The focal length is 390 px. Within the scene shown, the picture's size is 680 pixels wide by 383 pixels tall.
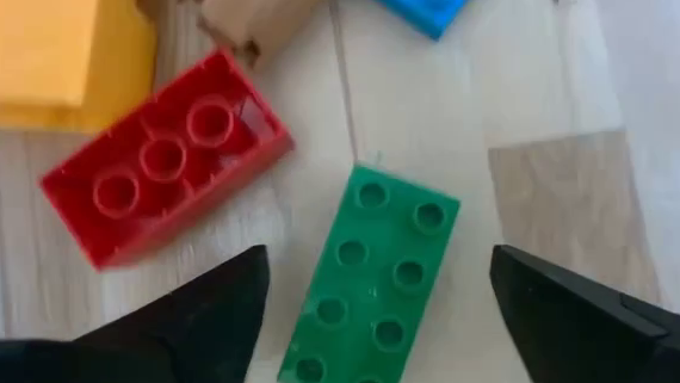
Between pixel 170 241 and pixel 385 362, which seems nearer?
pixel 385 362

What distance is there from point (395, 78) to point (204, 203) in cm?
7.3

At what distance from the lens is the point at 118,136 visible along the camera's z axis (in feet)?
0.351

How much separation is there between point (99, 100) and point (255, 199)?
0.168 feet

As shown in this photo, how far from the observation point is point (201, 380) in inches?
2.69

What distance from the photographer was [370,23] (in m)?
0.131

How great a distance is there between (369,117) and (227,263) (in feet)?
0.216

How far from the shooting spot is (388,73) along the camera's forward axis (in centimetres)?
12.9

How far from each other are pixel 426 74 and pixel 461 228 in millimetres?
52

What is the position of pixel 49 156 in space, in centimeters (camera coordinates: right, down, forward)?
(-9.7, -1.2, 13.1)

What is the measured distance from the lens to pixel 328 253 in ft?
0.344

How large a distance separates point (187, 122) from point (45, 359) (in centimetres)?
8.3

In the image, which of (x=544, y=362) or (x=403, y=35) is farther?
(x=403, y=35)

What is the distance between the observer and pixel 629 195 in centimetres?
12.2

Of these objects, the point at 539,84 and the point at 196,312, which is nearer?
the point at 196,312

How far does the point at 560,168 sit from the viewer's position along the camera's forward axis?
4.87 inches

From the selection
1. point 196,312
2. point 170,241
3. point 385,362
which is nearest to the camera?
point 196,312

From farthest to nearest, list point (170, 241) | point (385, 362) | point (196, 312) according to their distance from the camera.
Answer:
point (170, 241) > point (385, 362) > point (196, 312)

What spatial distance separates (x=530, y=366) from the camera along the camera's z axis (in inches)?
3.43

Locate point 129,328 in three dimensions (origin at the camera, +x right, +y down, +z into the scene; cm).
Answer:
(-3.4, 2.2, 6.2)

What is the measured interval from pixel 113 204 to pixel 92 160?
0.53 inches

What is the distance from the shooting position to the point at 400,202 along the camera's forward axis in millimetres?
105

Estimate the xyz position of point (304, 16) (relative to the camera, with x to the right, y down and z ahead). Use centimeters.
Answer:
(-1.1, -5.5, 12.2)
